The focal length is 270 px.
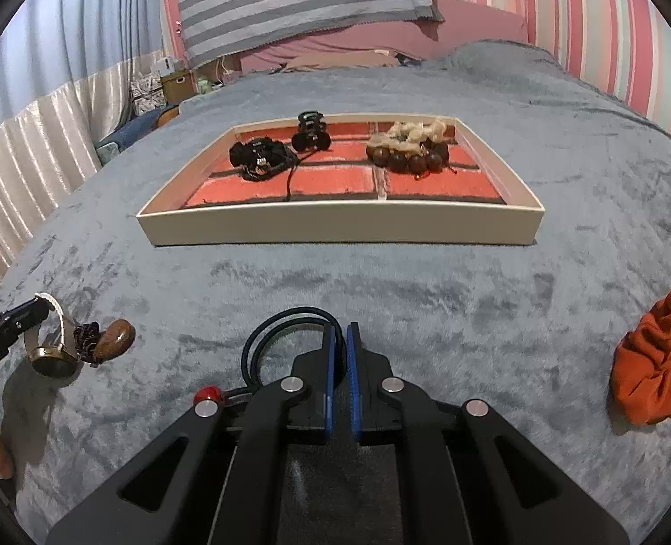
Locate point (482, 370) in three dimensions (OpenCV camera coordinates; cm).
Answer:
(7.5, 5.1, 11.9)

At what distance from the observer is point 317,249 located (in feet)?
0.61

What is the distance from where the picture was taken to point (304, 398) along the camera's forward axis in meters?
0.07

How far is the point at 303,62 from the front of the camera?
4.029 ft

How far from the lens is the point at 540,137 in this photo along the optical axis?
0.34 metres

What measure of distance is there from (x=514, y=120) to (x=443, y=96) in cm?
22.6

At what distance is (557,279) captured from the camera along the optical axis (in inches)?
5.86

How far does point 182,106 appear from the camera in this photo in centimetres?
144.1

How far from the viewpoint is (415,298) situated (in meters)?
0.15

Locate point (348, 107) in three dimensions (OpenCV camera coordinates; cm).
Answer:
(2.6, -33.2, 47.8)

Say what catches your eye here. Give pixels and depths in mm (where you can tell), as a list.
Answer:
- red brick-pattern floor [330, 181]: 258 mm
- cream scrunchie [407, 149]: 238 mm
- orange scrunchie [653, 363]
- black hair tie [266, 332]

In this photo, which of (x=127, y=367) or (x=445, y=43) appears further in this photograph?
(x=445, y=43)

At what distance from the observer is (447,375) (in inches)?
4.75

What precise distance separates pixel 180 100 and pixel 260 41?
0.78 m

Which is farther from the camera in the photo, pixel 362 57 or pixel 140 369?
pixel 362 57

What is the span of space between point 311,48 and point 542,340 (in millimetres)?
1898

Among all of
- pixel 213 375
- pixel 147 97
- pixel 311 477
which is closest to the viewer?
pixel 311 477
